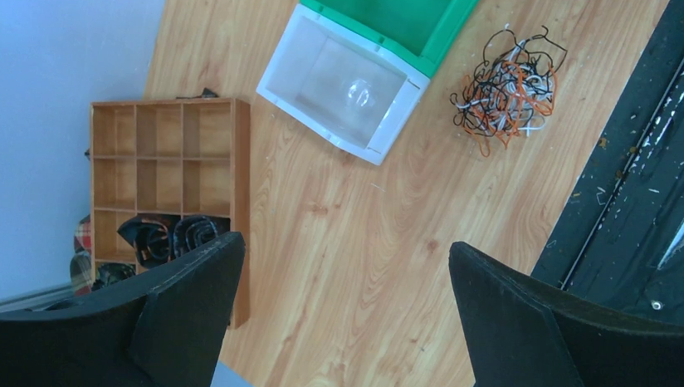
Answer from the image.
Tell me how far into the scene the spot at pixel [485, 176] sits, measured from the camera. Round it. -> 43 centimeters.
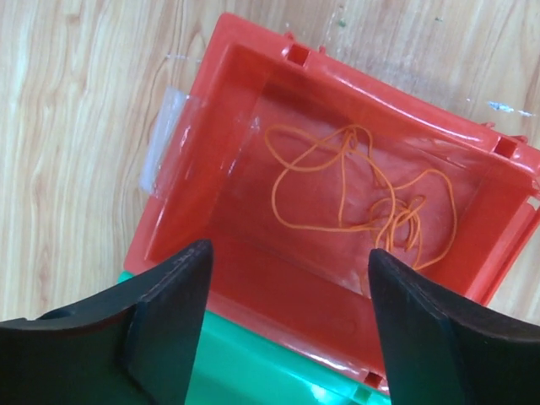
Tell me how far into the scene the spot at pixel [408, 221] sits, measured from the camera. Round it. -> 22 centimeters.
